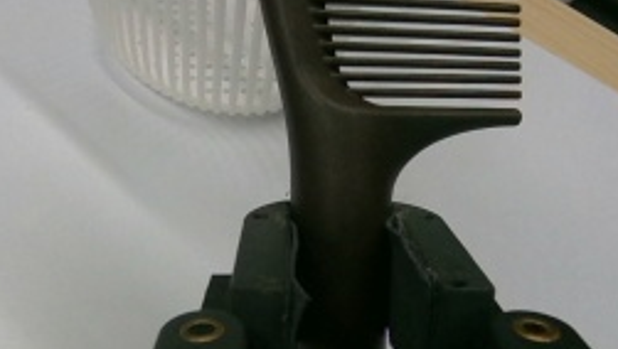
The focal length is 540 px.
Is the dark comb at (353,143) out past 170 mm from the camera? Yes or no?
no
How far apart are the surface at (377,84) and the dark comb at (353,143) in real space, point to point?
about 9 mm
Give me the range from the camera to the surface at (84,318).
about 186 mm
Depth of the surface at (589,315) from the viewer?
about 220 mm
